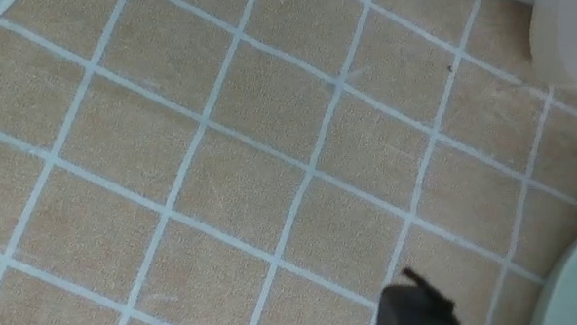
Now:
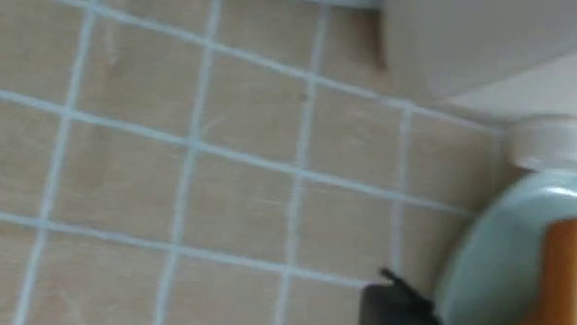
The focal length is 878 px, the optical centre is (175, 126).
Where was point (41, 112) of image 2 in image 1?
[216, 28]
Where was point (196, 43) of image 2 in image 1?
[357, 0]
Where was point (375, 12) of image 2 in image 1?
[528, 5]
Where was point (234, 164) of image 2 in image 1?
[375, 109]
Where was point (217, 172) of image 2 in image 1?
[359, 112]
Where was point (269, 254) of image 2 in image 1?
[395, 199]
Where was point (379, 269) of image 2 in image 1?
[495, 232]
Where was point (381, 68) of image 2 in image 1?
[527, 58]
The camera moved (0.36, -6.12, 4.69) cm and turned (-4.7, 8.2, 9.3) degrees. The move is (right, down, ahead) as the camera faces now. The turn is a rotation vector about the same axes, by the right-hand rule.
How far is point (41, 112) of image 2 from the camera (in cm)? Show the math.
Match in image 1: (216, 28)
Lens distortion: small
Without the rotation = (216, 28) rotated by (4.7, -8.2, -9.3) degrees = (68, -41)
Parallax in y = -41 - 112 = -153 px
Pixels from centre = -41 - 126 = -167 px
Depth = (focal length * move down - pixels from centre * move ahead) / parallax = (878 * (-6.12) - (-167) * 4.69) / (-153) = (-5373.36 - (-783.23)) / (-153) = -4590.13 / (-153) = 30.0 cm
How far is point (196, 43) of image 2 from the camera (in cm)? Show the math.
Match in image 1: (357, 0)
Lens distortion: small
Without the rotation = (357, 0) rotated by (4.7, -8.2, -9.3) degrees = (203, -89)
Parallax in y = -89 - 43 = -132 px
Pixels from centre = -89 - 126 = -215 px
Depth = (focal length * move down - pixels from centre * move ahead) / parallax = (878 * (-6.12) - (-215) * 4.69) / (-132) = (-5373.36 - (-1008.35)) / (-132) = -4365.01 / (-132) = 33.1 cm
